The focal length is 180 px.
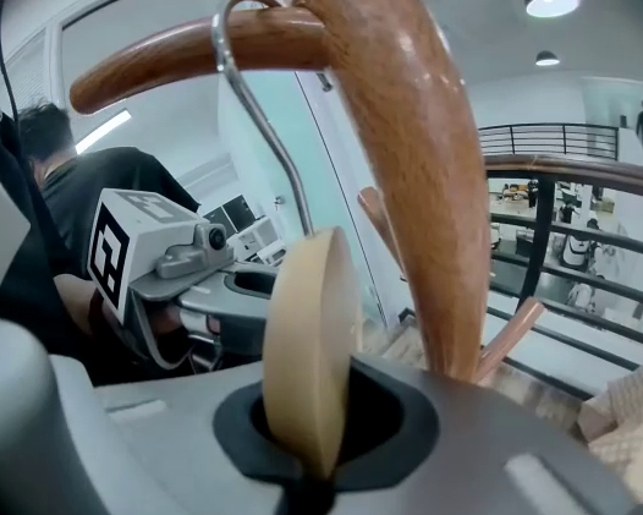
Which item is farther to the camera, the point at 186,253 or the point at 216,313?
the point at 186,253

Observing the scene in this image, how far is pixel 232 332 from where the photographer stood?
110 millimetres

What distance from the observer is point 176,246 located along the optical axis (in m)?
0.13

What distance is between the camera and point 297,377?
6.1 cm

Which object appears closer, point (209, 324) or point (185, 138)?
point (209, 324)

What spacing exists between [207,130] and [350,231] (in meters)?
3.64

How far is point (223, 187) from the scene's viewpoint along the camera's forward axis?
3244 mm

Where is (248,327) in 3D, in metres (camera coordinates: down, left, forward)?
(0.044, 0.046, 0.109)

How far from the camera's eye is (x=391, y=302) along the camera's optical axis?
118.0 centimetres

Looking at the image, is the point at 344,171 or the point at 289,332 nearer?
the point at 289,332

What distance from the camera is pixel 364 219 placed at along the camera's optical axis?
90.7 centimetres

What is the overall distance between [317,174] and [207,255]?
911 millimetres

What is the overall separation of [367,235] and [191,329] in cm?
91.2

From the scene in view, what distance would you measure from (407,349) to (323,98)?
4.794 feet

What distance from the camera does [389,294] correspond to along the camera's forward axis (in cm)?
114.1

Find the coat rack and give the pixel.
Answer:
[411,153]

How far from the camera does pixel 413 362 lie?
0.97 metres

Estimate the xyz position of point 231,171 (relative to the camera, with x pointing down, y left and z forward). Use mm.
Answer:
(-1639, 1742, 3211)
